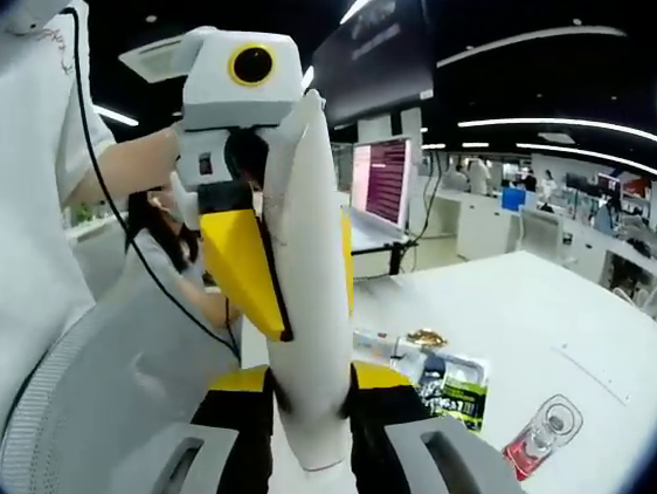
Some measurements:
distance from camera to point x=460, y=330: 432 millimeters.
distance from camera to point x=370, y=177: 720 millimeters.
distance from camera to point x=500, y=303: 510 millimeters.
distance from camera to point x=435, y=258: 2926 millimeters.
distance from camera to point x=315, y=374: 75 millimeters.
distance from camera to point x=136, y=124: 3476 millimeters.
